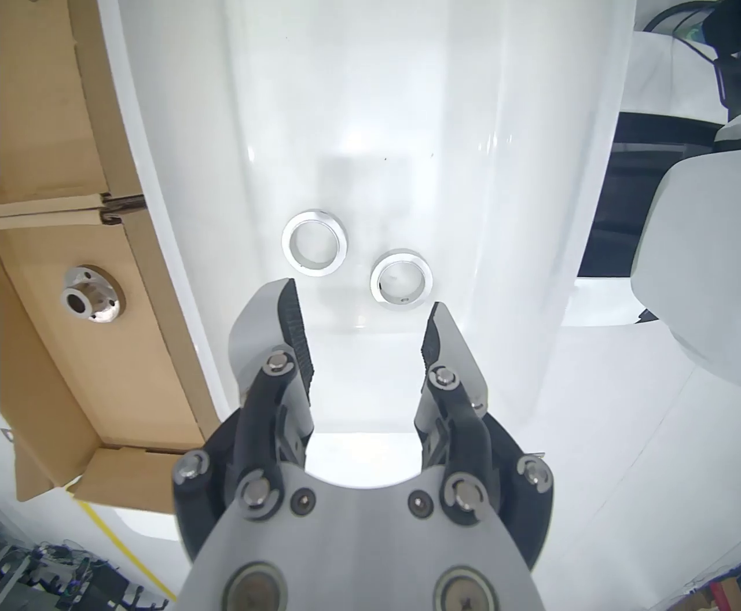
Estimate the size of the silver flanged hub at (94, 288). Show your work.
Real span ≈ 4.7 cm
Endpoints: (89, 320), (99, 267)
Apparent span = sqrt((99 - 89)^2 + (320 - 267)^2) = 54 px
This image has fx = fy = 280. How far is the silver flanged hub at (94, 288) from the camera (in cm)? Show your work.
Depth = focal length * real span / apparent span = 280 * 4.7 / 54 = 24.4 cm
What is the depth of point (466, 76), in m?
0.167
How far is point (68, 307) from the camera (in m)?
0.226
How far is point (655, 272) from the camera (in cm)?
23.9
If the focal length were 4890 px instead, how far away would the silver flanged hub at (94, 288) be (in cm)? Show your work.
Depth = focal length * real span / apparent span = 4890 * 4.7 / 54 = 425.6 cm
